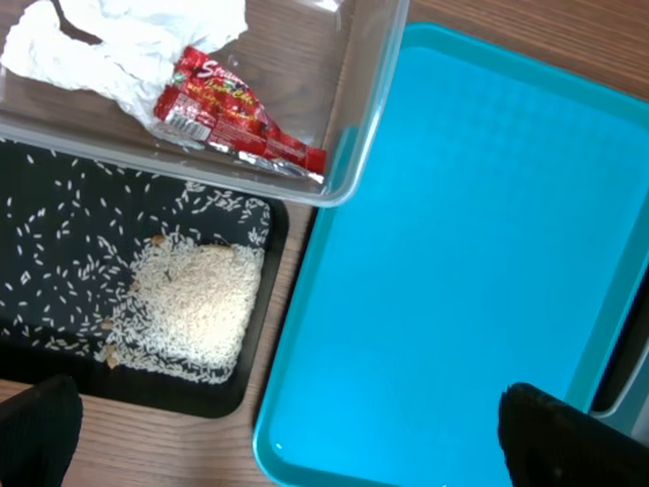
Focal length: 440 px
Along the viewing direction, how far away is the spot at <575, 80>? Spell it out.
Thirty-eight centimetres.
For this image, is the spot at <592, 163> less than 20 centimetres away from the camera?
No.
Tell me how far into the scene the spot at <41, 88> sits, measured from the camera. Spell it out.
Thirty-one centimetres.
